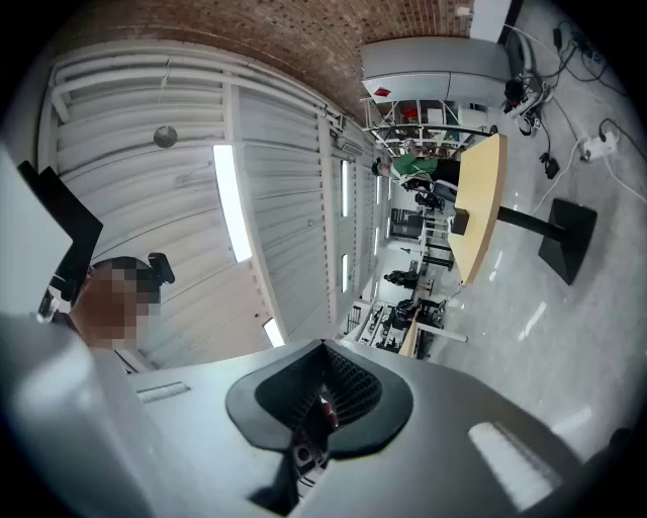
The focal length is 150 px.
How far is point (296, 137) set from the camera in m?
2.201

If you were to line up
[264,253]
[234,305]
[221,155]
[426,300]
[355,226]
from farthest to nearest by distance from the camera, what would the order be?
[355,226] → [426,300] → [264,253] → [234,305] → [221,155]

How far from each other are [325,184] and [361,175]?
2.292 meters

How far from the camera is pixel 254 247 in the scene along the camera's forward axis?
71.52 inches

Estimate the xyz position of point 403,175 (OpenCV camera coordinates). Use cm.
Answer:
(102.0, -110.1, 166.4)

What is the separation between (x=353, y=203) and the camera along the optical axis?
4.545 m

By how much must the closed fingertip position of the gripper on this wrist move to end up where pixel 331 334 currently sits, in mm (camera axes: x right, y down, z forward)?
(248, 2253, 4513)

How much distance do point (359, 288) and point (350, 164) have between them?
13.196ft

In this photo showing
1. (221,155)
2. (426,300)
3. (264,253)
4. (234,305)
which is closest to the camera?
(221,155)

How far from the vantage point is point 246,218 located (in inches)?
64.15

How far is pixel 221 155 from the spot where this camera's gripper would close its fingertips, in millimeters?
1691

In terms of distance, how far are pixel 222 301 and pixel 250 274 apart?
0.527m

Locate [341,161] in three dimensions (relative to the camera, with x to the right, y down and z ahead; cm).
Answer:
(36.7, -209.6, 283.7)

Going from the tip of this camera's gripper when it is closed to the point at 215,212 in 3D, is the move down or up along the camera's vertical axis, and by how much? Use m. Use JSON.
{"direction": "up", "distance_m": 0.616}

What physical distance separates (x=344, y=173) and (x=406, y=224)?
3.555 metres

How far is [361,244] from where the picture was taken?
17.157 ft

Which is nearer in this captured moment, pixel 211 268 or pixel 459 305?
pixel 211 268

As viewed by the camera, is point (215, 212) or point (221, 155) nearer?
point (221, 155)

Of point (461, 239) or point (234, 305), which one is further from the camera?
point (234, 305)

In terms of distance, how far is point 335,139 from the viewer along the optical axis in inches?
120.47

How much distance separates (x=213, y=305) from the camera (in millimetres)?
1652

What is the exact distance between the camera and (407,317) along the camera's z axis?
2.991 metres

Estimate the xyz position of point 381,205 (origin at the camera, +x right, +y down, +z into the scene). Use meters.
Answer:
(2.235, -2.165, 5.488)

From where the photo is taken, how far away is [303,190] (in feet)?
8.719

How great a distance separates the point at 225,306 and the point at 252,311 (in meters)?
0.460

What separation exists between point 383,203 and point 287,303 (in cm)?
500.2

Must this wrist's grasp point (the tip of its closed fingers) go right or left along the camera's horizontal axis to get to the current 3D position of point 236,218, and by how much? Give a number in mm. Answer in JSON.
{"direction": "left", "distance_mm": 860}
